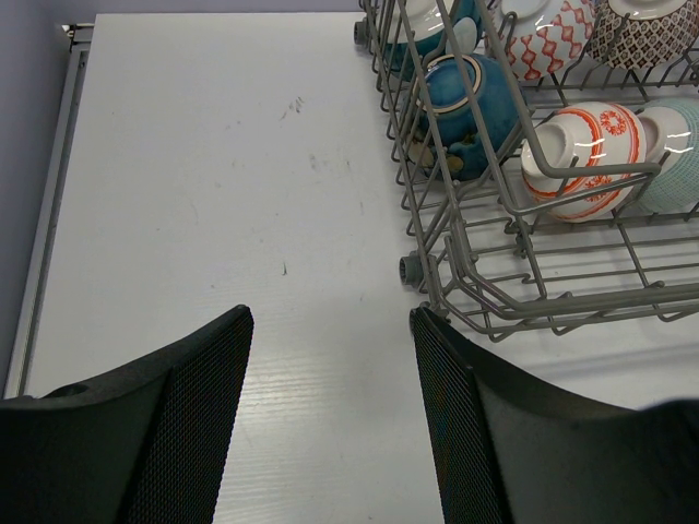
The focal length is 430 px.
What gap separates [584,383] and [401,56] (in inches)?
14.68

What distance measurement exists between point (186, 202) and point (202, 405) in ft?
1.26

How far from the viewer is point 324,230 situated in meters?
0.44

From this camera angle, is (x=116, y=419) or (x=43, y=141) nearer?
(x=116, y=419)

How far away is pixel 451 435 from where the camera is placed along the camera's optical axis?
9.8 centimetres

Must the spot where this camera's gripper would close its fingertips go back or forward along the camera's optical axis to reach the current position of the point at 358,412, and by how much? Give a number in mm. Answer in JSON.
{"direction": "forward", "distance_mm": 221}

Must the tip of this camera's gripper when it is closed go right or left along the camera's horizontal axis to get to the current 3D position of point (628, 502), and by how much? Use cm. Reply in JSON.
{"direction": "right", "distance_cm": 3.3}

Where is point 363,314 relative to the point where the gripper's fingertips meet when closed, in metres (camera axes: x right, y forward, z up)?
(0.020, 0.258, -0.030)

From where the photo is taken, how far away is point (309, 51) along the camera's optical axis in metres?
0.55

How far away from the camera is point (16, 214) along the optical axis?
430 millimetres

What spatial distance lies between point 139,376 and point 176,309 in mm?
336

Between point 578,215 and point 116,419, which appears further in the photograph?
point 578,215

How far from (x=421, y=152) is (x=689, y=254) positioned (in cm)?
31.3

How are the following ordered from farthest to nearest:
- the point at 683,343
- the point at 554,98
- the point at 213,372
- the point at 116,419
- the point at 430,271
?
1. the point at 554,98
2. the point at 683,343
3. the point at 430,271
4. the point at 213,372
5. the point at 116,419

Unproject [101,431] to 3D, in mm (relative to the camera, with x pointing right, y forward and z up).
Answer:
(-35, 61, -24)

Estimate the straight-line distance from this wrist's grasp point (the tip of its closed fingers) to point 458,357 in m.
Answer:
0.06

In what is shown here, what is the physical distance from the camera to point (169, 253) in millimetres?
421

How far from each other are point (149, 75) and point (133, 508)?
560 mm

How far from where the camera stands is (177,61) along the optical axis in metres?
0.53

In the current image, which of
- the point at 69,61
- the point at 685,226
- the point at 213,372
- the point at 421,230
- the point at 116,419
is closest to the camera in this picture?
the point at 116,419

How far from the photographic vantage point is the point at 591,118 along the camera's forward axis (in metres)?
0.37

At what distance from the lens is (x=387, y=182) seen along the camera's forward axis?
18.65 inches

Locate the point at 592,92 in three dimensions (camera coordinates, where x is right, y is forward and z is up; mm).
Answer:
(299, 516, 211)

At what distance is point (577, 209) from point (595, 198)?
0.02 meters

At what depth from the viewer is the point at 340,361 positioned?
0.39 metres

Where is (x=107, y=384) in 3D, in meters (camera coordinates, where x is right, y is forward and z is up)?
(-0.045, 0.079, -0.022)

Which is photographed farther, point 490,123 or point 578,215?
point 578,215
